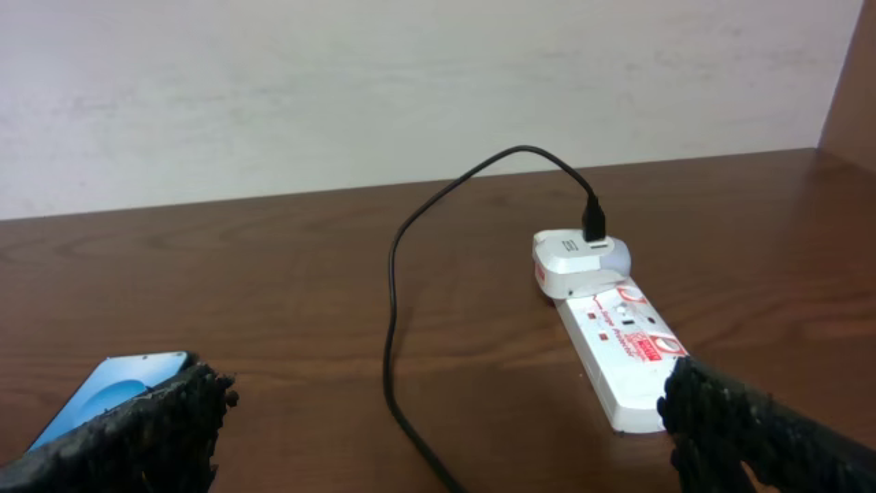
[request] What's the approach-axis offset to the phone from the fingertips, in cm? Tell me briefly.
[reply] 19.0 cm or so.
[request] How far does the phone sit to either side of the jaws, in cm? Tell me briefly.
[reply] Something like 23.6 cm to the left.
